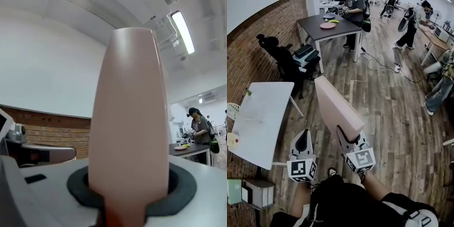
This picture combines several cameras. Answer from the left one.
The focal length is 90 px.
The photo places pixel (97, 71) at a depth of 56 inches.
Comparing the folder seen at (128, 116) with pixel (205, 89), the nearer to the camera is the folder seen at (128, 116).
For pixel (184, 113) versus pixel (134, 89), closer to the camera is pixel (134, 89).
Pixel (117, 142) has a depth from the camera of 2 inches.
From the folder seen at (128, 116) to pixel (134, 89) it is 1 inch.
